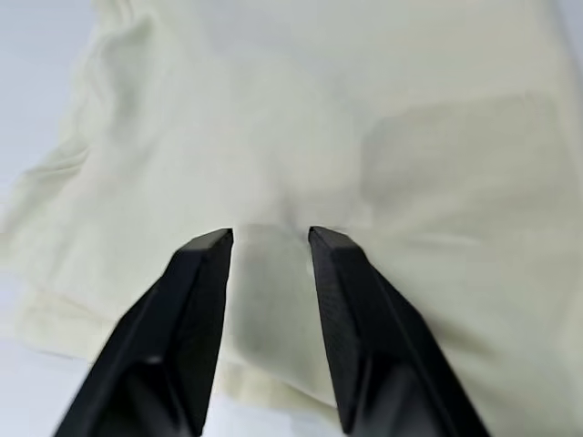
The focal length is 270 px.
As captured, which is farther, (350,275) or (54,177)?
(54,177)

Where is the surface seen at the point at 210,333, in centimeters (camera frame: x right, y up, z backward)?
(-2.1, -2.6, -7.2)

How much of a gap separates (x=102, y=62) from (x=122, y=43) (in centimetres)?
1.9

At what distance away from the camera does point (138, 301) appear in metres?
0.062

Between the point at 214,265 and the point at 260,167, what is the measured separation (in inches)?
2.37

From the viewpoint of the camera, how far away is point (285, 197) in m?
0.116

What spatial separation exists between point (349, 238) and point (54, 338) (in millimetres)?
156

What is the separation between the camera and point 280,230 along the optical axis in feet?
0.369

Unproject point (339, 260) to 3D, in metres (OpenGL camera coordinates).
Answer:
(0.012, -0.007, -0.069)

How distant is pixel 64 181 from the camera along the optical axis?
0.541ft

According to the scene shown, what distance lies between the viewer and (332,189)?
0.110m

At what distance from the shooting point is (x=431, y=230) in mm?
91

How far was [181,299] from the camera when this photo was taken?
0.199 feet

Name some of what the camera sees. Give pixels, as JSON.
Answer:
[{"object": "cloth", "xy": [383, 155]}]

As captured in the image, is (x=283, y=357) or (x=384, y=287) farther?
(x=283, y=357)

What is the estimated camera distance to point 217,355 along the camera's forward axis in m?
0.077

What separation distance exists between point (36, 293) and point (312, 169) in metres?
0.158

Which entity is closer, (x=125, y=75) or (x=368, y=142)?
(x=368, y=142)
